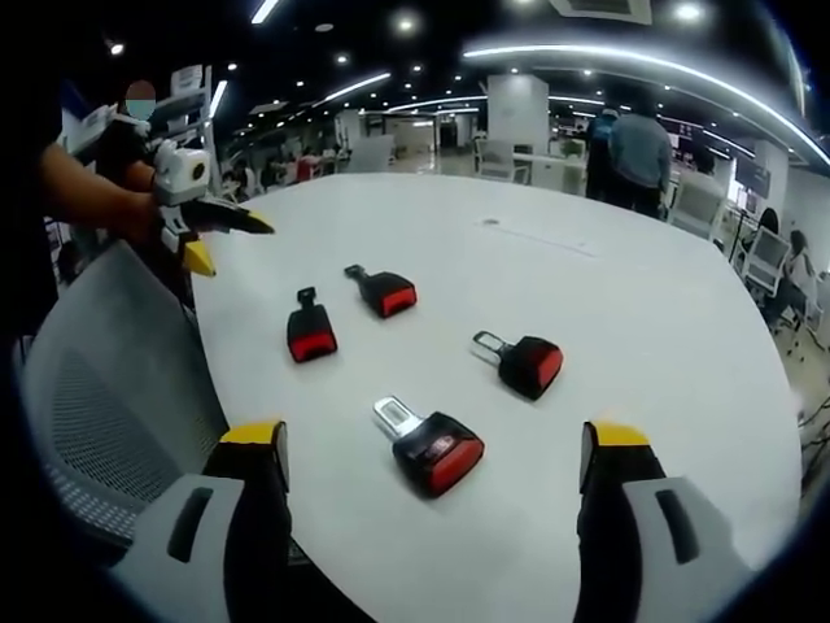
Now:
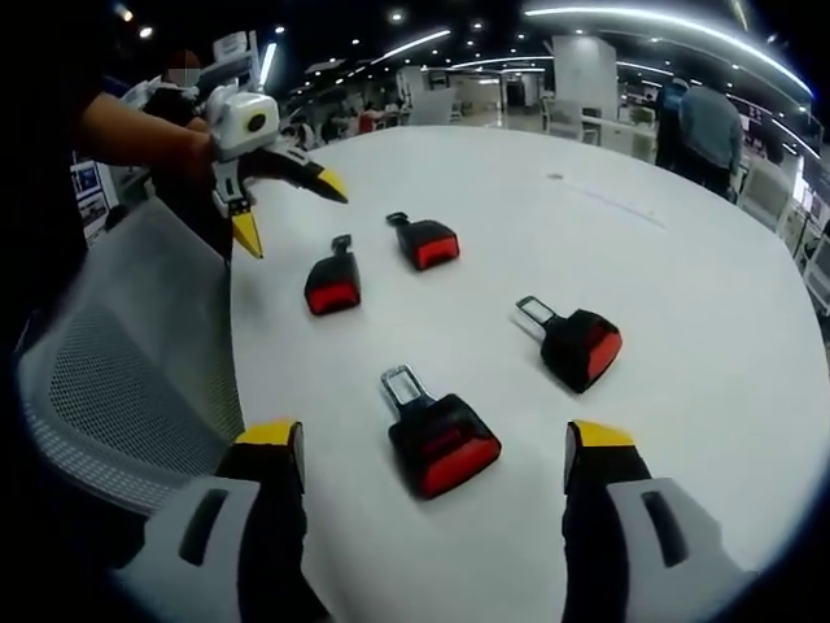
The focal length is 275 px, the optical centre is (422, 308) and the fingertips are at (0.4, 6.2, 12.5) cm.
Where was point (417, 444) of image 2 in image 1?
[419, 454]
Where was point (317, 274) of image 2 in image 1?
[294, 326]
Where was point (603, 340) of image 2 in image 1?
[547, 357]
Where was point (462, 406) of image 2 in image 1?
[447, 419]
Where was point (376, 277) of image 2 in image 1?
[346, 325]
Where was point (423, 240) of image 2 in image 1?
[386, 291]
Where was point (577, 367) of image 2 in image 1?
[530, 381]
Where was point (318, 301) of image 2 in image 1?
[299, 350]
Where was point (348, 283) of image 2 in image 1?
[325, 332]
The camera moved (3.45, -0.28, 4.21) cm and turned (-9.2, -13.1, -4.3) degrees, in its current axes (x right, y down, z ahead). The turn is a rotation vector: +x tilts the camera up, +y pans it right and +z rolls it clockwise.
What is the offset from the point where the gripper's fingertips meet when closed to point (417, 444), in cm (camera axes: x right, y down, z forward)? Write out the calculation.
Match in image 1: (419, 454)
Lens distortion: small
Without the rotation = (419, 454) rotated by (9.2, 13.1, 4.3) degrees = (472, 405)
Parallax in x = 472 - 417 = 55 px
Pixels from centre = 472 - 422 = 50 px
Depth = (focal length · move right - pixels from centre · move ahead) / parallax = (275 · 3.45 - 50 · 4.21) / 55 = (948.75 - 210.5) / 55 = 738.25 / 55 = 13.4 cm
Right of the camera ≈ -0.3 cm
Down from the camera ≈ 7.3 cm
From the fingertips = (right, down, depth) - fingertips = (-0.3, 7.3, 13.4) - (0.4, 6.2, 12.5) = (-0.7, 1.1, 0.9) cm
Between the fingers? maybe
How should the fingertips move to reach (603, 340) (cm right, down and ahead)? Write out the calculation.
Match in image 1: (547, 357)
Lens distortion: too large to triangulate
Depth ≈ 15.8 cm
Right of the camera ≈ 12.4 cm
Down from the camera ≈ 2.2 cm
From the fingertips = (right, down, depth) - fingertips = (12.4, 2.2, 15.8) - (0.4, 6.2, 12.5) = (12.0, -4.0, 3.3) cm
Between the fingers? no
